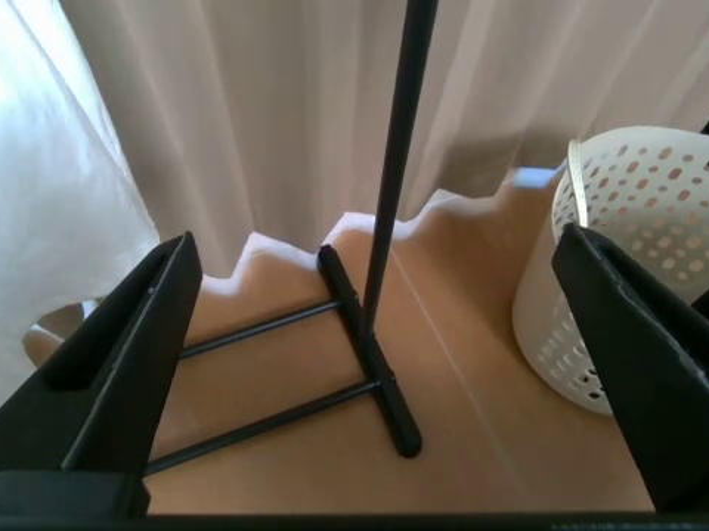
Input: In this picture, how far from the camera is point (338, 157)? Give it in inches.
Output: 33.4 inches
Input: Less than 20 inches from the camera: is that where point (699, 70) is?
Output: no
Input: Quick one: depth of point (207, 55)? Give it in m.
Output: 0.635 metres
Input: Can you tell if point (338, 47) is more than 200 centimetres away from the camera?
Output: no
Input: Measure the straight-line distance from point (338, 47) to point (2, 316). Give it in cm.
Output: 52.4 centimetres
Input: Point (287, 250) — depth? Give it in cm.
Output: 100.9 centimetres
